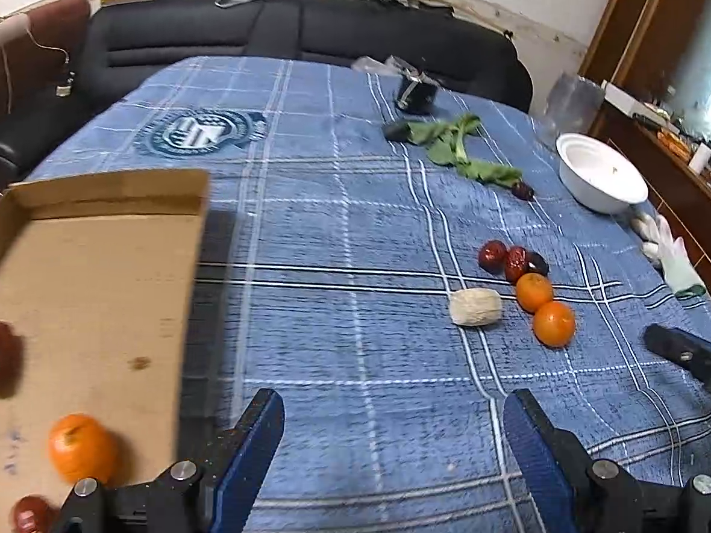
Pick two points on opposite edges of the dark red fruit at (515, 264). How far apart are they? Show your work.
Actual span ≈ 3.1 cm
Edge pixels: (514, 284), (517, 246)
Span in pixels = sqrt((517 - 514)^2 + (284 - 246)^2) = 38 px
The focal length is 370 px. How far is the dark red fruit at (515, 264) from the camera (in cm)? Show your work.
Distance from the camera = focal length * actual span / span in pixels = 370 * 3.1 / 38 = 30.2 cm
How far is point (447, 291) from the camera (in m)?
0.27
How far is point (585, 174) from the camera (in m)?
0.48
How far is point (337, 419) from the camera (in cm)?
18.4
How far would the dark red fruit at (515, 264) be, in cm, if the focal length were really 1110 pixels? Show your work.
Distance from the camera = focal length * actual span / span in pixels = 1110 * 3.1 / 38 = 90.6 cm
